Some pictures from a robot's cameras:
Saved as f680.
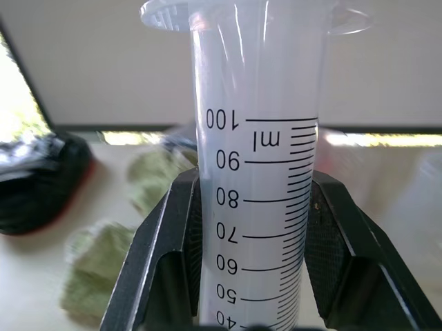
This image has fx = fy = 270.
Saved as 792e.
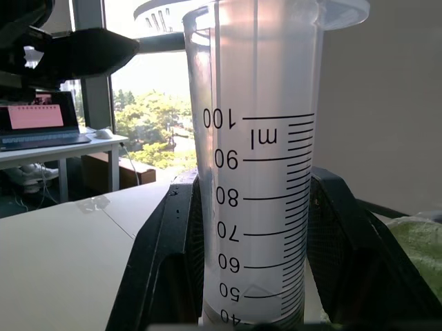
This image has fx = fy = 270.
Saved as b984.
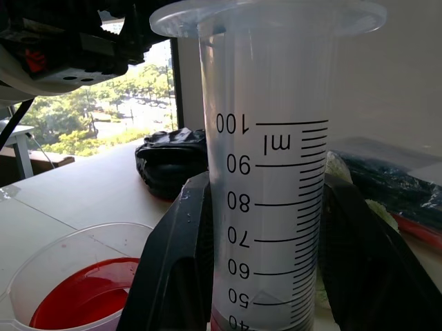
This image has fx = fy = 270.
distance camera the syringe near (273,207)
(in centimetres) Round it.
about 7 cm

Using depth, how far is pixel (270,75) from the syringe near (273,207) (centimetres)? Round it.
about 3 cm

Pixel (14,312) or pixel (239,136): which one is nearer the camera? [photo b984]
pixel (239,136)

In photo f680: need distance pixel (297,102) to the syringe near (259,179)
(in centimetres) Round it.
about 2 cm

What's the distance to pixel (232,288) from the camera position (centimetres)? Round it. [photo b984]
about 8 cm

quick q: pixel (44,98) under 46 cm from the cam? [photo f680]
no

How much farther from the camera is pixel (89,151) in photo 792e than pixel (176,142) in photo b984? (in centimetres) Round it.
47 cm

